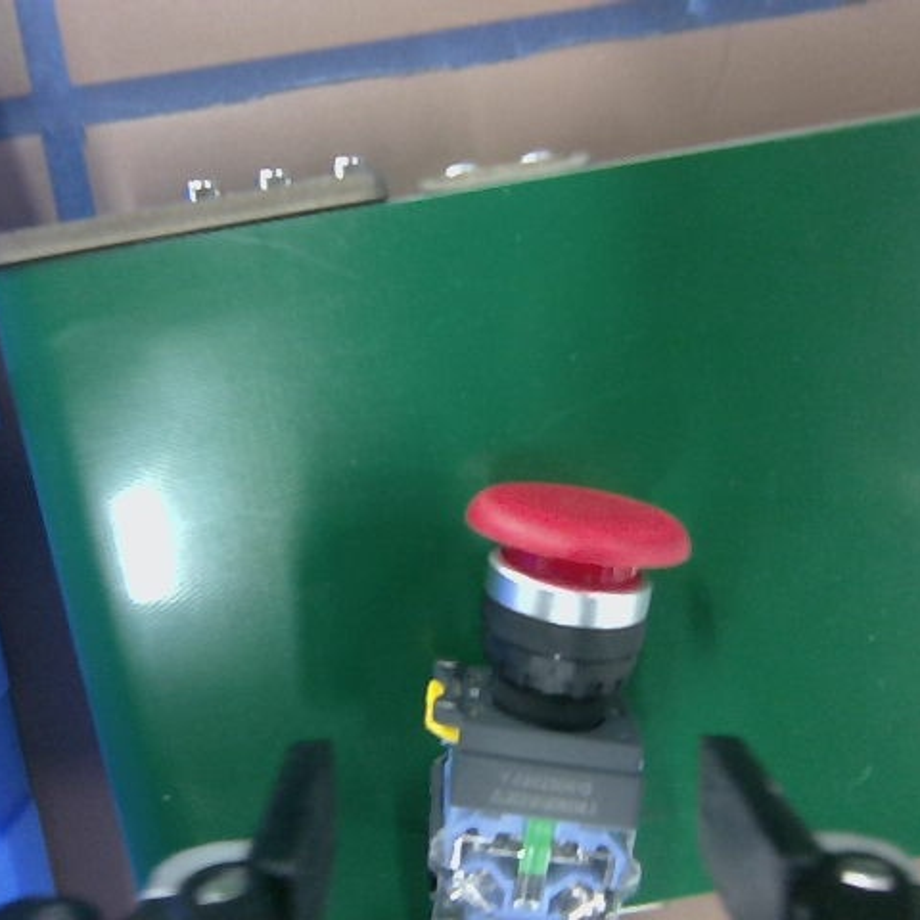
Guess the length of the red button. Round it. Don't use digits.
Four centimetres.
